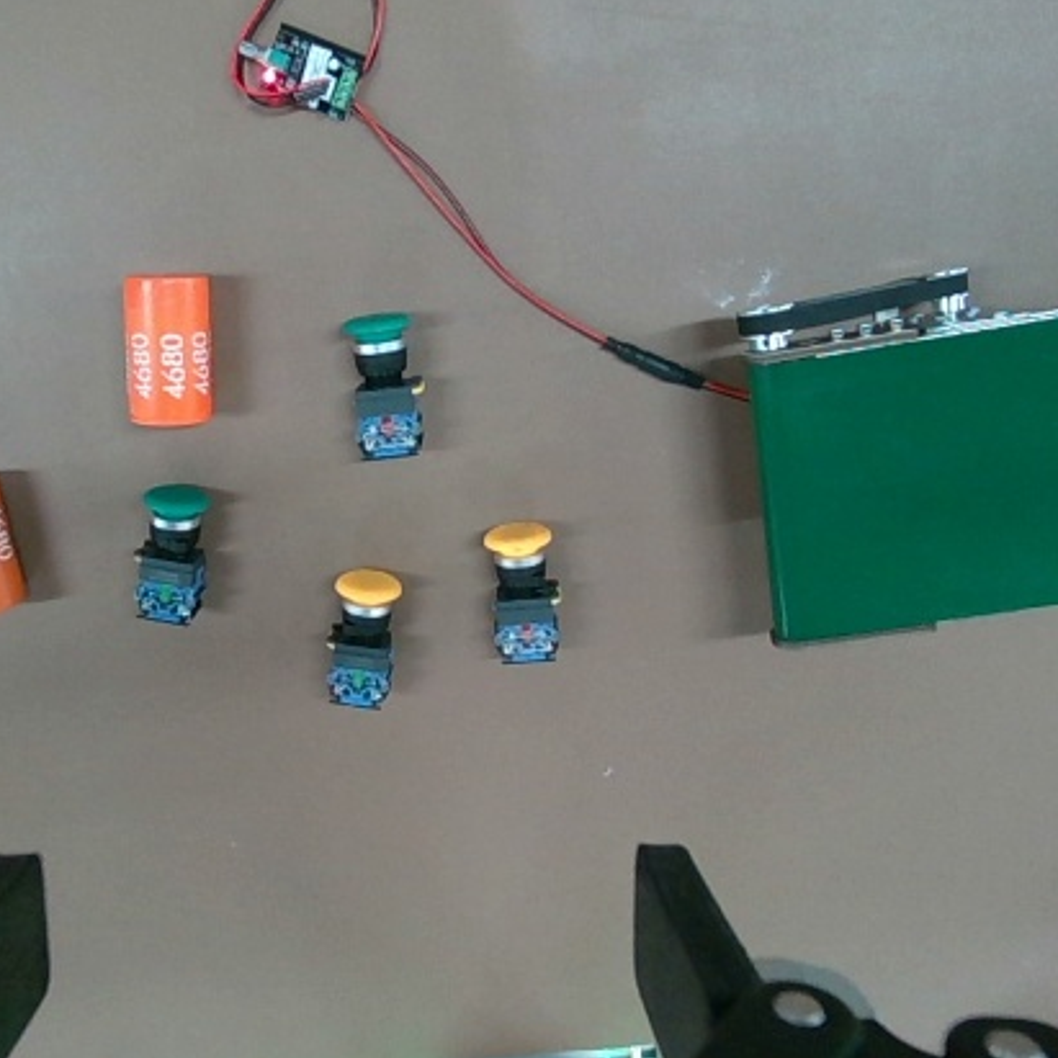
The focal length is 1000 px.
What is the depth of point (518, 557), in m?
0.563
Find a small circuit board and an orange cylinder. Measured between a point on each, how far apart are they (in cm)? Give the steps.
Small circuit board: at (307, 60), depth: about 52.7 cm
Orange cylinder: at (163, 305), depth: about 53.6 cm
Offset in the image plane: about 15.0 cm
Depth offset = 53.6 - 52.7 = 0.9 cm
Total distance = sqrt(offset in the image plane^2 + depth offset^2) = sqrt(15.0^2 + 0.9^2) = 15.0 cm
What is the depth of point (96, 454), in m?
0.601
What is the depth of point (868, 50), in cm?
51.5
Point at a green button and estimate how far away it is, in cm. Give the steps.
Pixel: (176, 503)
Edge pixels: (145, 503), (209, 503)
Span in the image = 209 - 145 = 64 px
Physical span: about 3.7 cm
Distance = focal length * physical span / span in the image = 1000 * 3.7 / 64 = 57.8 cm
